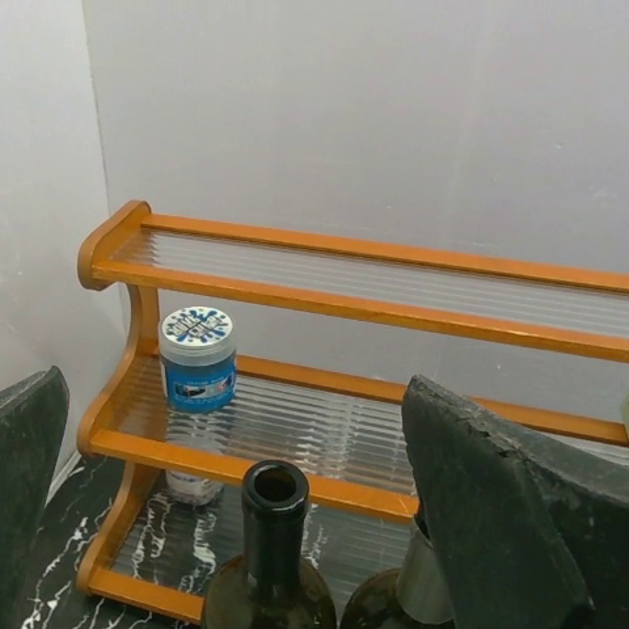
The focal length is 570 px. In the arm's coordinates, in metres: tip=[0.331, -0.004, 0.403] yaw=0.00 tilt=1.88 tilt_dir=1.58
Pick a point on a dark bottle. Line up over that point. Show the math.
Dark bottle: at (266, 590)
Where the gripper would land: (226, 585)
Error right in the picture: about 0.019 m
Error up in the picture: about 0.043 m
Picture right, in the arm's axes = (cos(yaw), sin(yaw)) = (cos(0.00), sin(0.00)) = (1.000, 0.000)
Picture up, in the arm's axes = (-sin(yaw), cos(yaw)) = (0.000, 1.000)
Move = error right * picture right + error up * picture up = 0.019 * (1.000, 0.000) + 0.043 * (0.000, 1.000) = (0.019, 0.043) m
Goal = tip + move = (0.331, -0.004) + (0.019, 0.043) = (0.350, 0.039) m
Distance to move = sqrt(0.019^2 + 0.043^2) = 0.047 m
Lined up already (within 0.02 m)? 0.047 >= 0.02, so no
